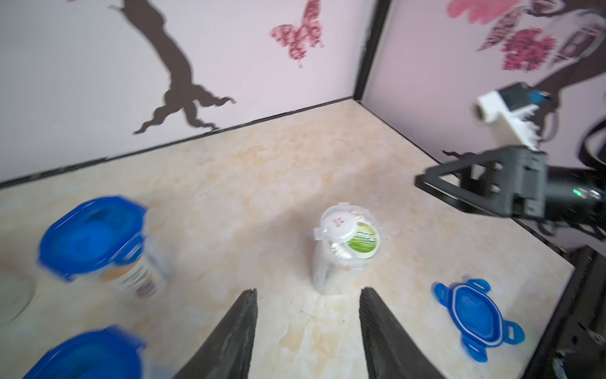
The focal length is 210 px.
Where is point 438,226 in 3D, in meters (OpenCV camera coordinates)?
(0.295, 0.093, 0.469)

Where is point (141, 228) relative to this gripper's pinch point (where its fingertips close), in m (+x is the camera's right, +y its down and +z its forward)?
(-0.181, -0.003, 0.137)

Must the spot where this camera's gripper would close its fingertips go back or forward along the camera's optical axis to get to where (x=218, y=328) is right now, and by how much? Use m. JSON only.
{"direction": "back", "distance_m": 0.026}

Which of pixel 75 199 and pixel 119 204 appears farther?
pixel 75 199

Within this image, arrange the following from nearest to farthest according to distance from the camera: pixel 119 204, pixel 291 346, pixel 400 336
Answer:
1. pixel 400 336
2. pixel 119 204
3. pixel 291 346

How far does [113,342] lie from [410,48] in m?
0.85

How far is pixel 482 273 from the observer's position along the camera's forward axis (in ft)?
1.34

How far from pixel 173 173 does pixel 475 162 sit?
0.53 metres

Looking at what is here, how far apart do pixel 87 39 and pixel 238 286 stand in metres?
0.49

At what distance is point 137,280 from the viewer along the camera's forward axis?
0.843 ft

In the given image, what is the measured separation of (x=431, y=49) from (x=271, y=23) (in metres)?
0.46

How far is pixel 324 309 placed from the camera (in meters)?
0.34

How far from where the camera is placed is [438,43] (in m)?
0.59

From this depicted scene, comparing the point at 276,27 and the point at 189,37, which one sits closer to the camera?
the point at 189,37

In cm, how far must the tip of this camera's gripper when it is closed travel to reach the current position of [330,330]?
27.5

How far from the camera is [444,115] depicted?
639mm

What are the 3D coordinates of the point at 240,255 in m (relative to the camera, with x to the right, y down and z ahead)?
(-0.115, 0.120, 0.373)

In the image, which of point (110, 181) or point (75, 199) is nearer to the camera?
point (75, 199)

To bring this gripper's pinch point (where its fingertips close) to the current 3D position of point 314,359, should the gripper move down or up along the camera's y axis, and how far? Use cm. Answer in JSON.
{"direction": "down", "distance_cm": 18.0}

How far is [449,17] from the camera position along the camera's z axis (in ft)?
1.81

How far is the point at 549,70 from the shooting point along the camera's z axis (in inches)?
17.61

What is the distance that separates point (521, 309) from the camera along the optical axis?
14.70 inches

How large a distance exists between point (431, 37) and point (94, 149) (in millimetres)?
898

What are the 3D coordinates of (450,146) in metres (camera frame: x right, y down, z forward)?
(0.450, -0.102, 0.654)

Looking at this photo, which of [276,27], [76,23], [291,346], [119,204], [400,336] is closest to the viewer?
[400,336]

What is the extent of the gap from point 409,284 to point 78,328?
0.50 meters

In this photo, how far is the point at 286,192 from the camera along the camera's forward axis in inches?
18.77
